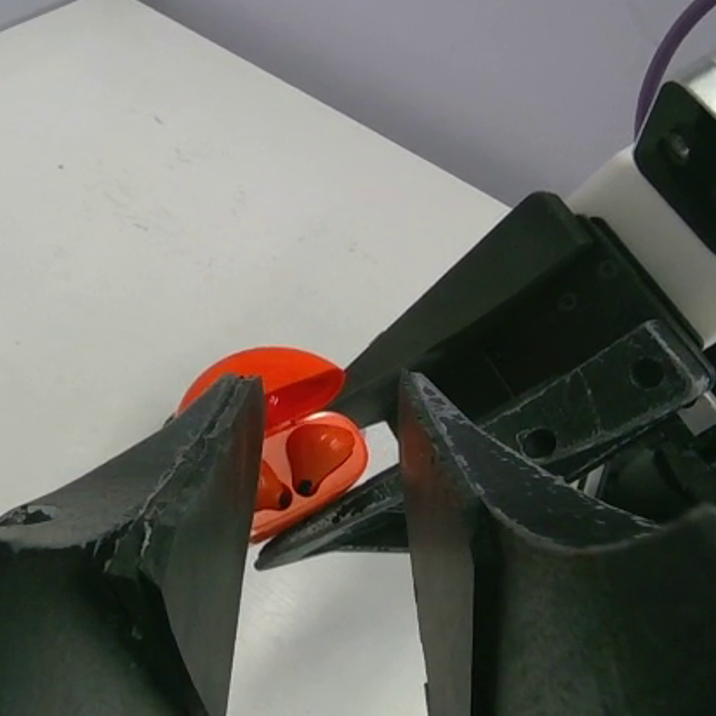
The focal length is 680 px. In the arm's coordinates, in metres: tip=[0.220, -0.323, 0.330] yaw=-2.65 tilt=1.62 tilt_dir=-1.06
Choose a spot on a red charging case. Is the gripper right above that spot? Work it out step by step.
Red charging case: pixel (315, 450)
Spot straight below the gripper: (298, 453)
Gap right in the image: about 0.004 m
Gap up in the image: about 0.001 m
Image right, in the arm's axes = (cos(yaw), sin(yaw)) = (cos(-2.65), sin(-2.65)) = (-0.882, -0.472)
Image up, in the arm's axes = (-sin(yaw), cos(yaw)) = (0.472, -0.882)
Move = gap right * image right + gap up * image up = 0.004 * (-0.882, -0.472) + 0.001 * (0.472, -0.882) = (-0.003, -0.003) m
New position = tip + move = (0.220, -0.323) + (-0.003, -0.003) = (0.217, -0.326) m
Length of the move = sqrt((-0.003)^2 + (-0.003)^2) = 0.004 m
Lined up (within 0.02 m)? 0.004 < 0.02, so yes
